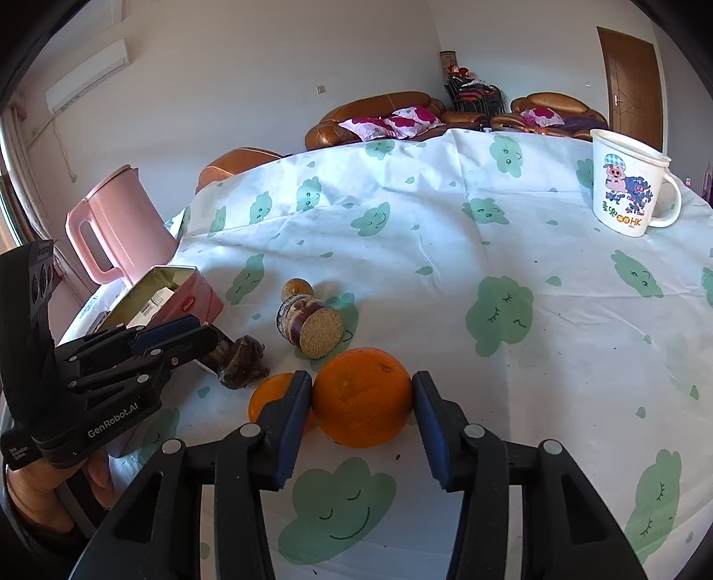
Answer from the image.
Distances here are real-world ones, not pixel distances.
The distance of point (x=169, y=391) from point (x=133, y=228) is about 357 mm.
distance from point (x=403, y=532) to point (x=283, y=165) is roughly 476 mm
Point (x=403, y=532) is at a depth of 89 mm.
